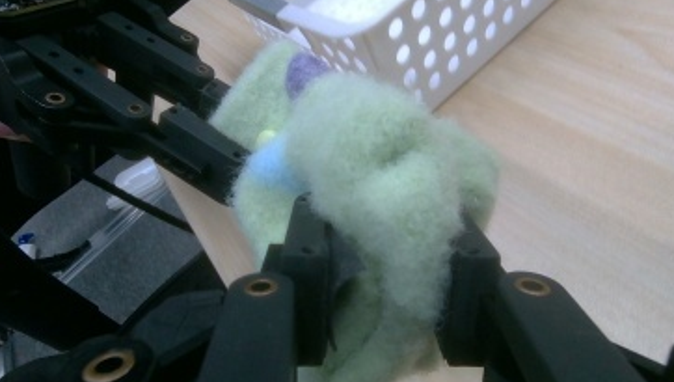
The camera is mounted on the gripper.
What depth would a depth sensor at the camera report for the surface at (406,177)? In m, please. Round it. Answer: 0.08 m.
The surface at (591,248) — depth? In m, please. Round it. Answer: 0.17 m.
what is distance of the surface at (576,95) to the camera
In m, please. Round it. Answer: 0.21 m.
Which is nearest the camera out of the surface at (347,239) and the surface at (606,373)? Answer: The surface at (606,373).
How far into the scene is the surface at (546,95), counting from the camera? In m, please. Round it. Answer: 0.22 m.
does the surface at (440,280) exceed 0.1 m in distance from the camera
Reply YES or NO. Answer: NO.
